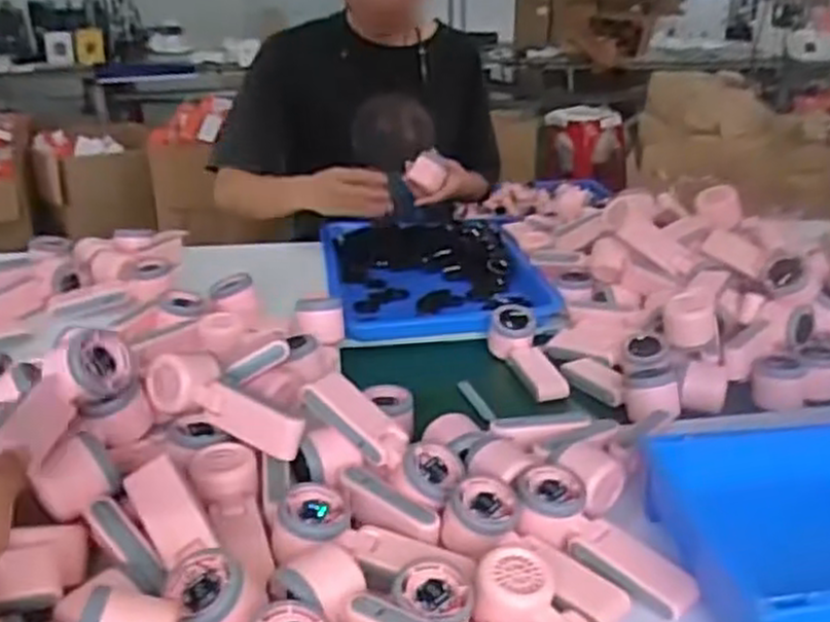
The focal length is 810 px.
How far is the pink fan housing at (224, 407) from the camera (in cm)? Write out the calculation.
Endpoints: (145, 368), (305, 429)
Physical size ≈ 15.7 cm
Size in the image = √((305 - 145)² + (429 - 368)²) = 171 px
Depth = focal length × physical size / size in the image = 810 × 15.7 / 171 = 74.4 cm
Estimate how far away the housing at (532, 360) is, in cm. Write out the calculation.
Endpoints: (498, 307), (547, 402)
Physical size ≈ 13.2 cm
Size in the image = √((547 - 498)² + (402 - 307)²) = 107 px
Depth = focal length × physical size / size in the image = 810 × 13.2 / 107 = 99.9 cm
